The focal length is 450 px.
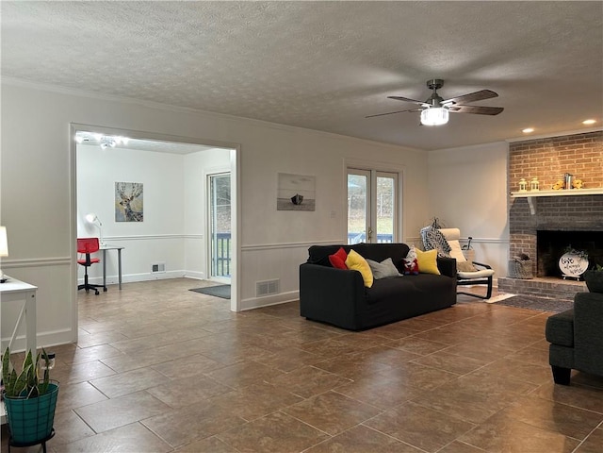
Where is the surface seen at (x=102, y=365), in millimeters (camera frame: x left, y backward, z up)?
(1634, -3652, -1140)

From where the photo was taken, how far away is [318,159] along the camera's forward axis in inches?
265

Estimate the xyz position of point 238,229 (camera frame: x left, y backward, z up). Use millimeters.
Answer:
(809, -5750, -43)

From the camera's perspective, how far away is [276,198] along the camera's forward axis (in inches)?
243

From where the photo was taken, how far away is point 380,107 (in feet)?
16.8

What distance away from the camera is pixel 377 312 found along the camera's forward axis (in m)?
4.83

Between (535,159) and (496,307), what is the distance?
2701 mm

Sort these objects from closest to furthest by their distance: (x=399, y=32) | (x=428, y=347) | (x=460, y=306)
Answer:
(x=399, y=32)
(x=428, y=347)
(x=460, y=306)

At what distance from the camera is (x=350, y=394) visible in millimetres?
3027

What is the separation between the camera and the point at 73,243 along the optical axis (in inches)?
174

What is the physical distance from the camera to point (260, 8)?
105 inches

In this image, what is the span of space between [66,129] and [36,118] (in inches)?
10.6

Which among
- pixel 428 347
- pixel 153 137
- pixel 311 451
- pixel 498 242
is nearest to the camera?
pixel 311 451

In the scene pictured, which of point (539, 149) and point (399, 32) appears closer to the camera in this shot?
point (399, 32)

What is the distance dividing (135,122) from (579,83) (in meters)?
4.48

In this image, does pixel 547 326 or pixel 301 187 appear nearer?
pixel 547 326

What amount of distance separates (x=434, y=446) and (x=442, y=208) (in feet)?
21.7

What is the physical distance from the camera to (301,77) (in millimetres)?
4066

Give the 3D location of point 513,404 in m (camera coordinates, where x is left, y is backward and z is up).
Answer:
(-1.36, -2.84, -1.13)

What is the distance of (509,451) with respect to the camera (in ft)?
7.42

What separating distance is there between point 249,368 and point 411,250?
127 inches

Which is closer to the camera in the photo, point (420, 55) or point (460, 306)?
point (420, 55)

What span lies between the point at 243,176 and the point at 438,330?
302cm
